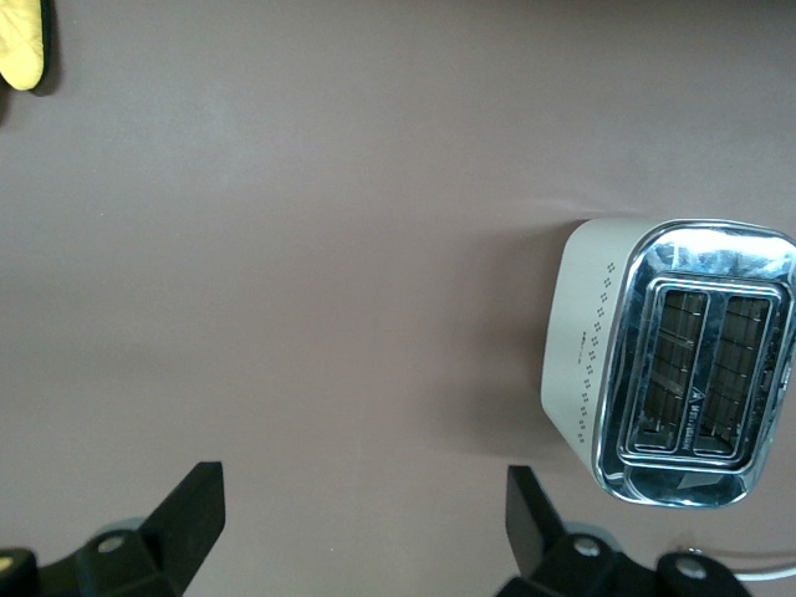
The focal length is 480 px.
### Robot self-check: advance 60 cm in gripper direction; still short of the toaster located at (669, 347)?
no

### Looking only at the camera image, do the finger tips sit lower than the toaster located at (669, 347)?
Yes.

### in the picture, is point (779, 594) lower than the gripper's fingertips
Yes.

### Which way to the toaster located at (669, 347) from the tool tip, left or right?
It's right for the toaster located at (669, 347).

